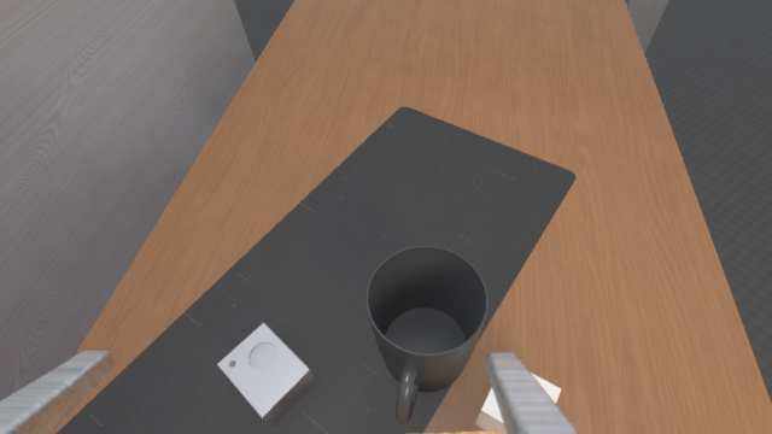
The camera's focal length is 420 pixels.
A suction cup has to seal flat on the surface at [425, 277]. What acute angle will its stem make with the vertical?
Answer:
~87°
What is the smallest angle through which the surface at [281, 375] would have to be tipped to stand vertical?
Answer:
~90°
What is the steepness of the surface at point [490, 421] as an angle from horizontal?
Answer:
~89°
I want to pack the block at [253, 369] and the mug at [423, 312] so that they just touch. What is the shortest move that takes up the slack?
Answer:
~6.4 cm
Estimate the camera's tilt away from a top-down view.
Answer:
~38°
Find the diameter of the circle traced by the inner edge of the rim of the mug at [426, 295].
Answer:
~9.1 cm
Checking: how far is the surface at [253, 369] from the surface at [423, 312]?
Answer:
~16.9 cm
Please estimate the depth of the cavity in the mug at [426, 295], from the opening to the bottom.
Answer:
~10.5 cm
